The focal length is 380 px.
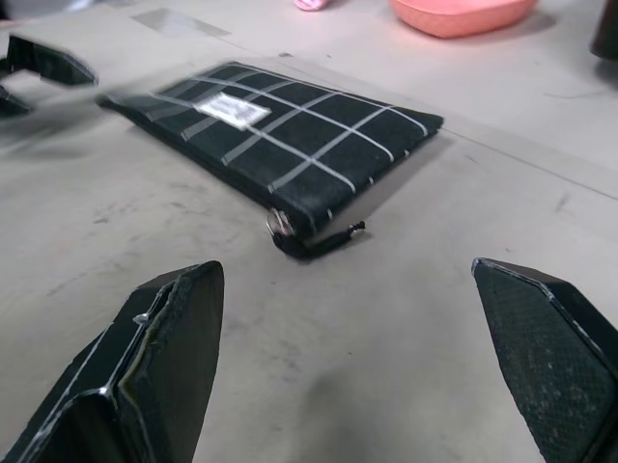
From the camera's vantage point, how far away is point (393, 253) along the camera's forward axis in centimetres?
17.7

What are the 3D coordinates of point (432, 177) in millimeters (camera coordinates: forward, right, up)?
(215, 72, 31)

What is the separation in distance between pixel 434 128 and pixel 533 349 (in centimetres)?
17.1

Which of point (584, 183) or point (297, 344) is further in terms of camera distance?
point (584, 183)

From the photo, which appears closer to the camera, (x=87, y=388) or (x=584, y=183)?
(x=87, y=388)

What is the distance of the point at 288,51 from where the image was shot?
37.8 centimetres

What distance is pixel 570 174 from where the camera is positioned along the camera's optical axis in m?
0.204

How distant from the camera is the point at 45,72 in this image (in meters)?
0.284

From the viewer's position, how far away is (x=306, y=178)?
0.189 m

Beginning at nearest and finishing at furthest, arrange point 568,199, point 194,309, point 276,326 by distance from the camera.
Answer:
point 194,309 < point 276,326 < point 568,199

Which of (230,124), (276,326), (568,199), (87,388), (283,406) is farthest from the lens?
(230,124)

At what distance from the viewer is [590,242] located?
0.169 m

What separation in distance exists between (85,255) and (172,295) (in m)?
0.154

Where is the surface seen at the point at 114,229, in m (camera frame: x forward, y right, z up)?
(0.211, -0.106, 0.002)

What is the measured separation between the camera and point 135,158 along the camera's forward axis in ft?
0.858

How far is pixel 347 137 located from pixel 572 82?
0.195m

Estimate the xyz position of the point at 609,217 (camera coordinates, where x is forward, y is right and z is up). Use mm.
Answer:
(178, 146, 7)

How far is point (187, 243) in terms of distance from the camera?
197 millimetres

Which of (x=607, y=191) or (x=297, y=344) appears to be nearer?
(x=297, y=344)

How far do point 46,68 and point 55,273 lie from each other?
185mm

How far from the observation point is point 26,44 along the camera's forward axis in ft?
0.904

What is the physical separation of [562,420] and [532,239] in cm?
12.5

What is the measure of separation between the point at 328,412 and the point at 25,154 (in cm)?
29.3
